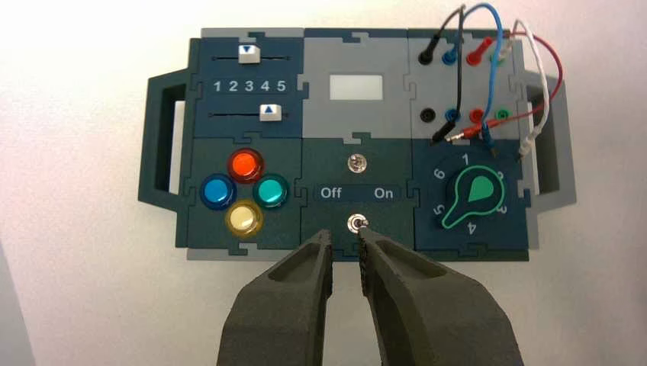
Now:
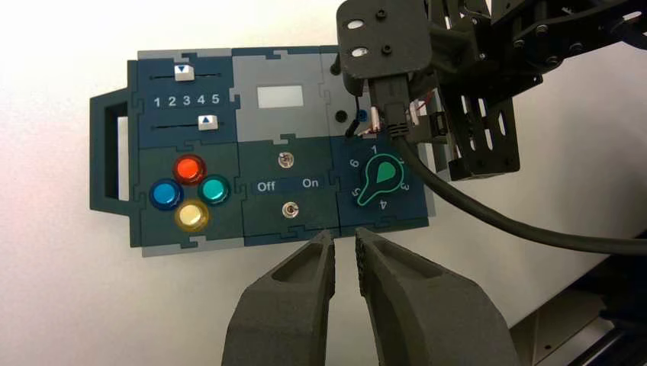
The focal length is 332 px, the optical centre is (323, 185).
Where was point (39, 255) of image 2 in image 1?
[90, 239]
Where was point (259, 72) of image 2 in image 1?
[334, 57]
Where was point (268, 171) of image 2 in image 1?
[334, 174]
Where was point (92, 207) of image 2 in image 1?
[140, 199]
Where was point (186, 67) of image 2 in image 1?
[252, 48]
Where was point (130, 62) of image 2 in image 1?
[192, 40]
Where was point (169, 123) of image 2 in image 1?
[228, 110]
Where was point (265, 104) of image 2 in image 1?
[338, 95]
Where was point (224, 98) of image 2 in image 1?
[291, 86]
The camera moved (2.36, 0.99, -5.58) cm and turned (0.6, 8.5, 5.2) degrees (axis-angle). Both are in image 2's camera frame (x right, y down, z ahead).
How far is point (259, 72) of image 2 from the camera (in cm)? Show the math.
Match in image 1: (334, 57)
Lens distortion: small
With the camera's turn undone = (334, 57) rotated by (-0.6, -8.5, -5.2) degrees = (273, 62)
Shift in x = 273 - 259 = 14 px
Pixels from centre = 273 - 323 = -50 px
Depth = (focal length * move right - pixels from centre * move ahead) / shift = (332 * 2.36 - (-50) * (-5.58)) / 14 = (783.52 - 279) / 14 = 504.52 / 14 = 36.0 cm
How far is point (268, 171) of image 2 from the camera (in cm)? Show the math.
Match in image 1: (334, 174)
Lens distortion: small
With the camera's turn undone = (334, 174) rotated by (-0.6, -8.5, -5.2) degrees = (284, 179)
Shift in x = 284 - 268 = 16 px
Pixels from centre = 284 - 323 = -39 px
Depth = (focal length * move right - pixels from centre * move ahead) / shift = (332 * 2.36 - (-39) * (-5.58)) / 16 = (783.52 - 217.62) / 16 = 565.9 / 16 = 35.4 cm
